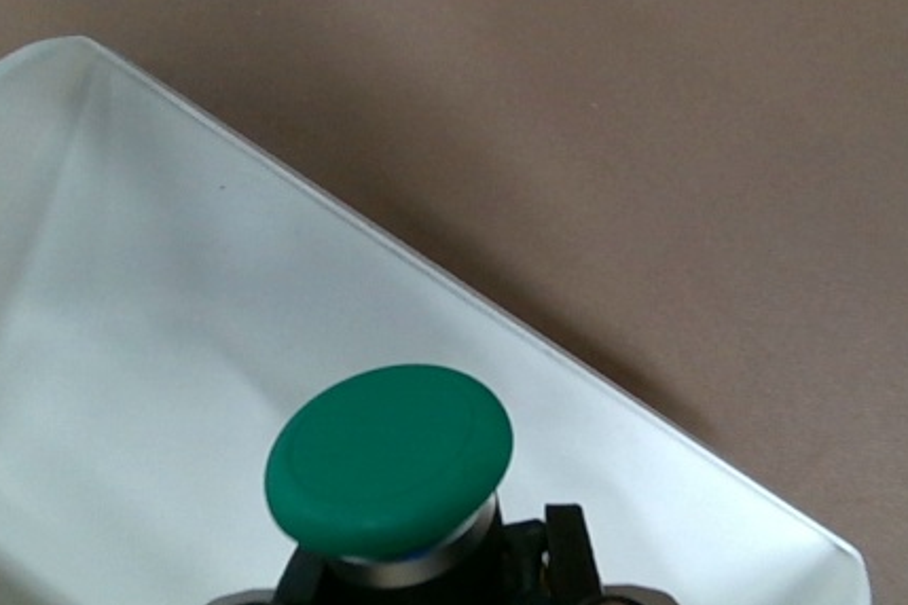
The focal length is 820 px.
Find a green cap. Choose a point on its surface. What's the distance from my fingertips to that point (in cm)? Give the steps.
Where the fingertips would meet: pixel (448, 548), depth ~ 16.4 cm
Green cap: pixel (396, 453), depth ~ 12.5 cm
Forward = object depth - fingertip depth = 12.5 - 16.4 = -3.9 cm
Right of the fingertips ~ -0.5 cm
Down from the fingertips ~ -2.9 cm
Total distance = sqrt(forward**2 + right**2 + down**2) = sqrt((-3.9)**2 + (-0.5)**2 + (-2.9)**2) = 4.9 cm
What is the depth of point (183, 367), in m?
0.238
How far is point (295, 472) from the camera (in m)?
0.124
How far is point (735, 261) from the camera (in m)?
0.292
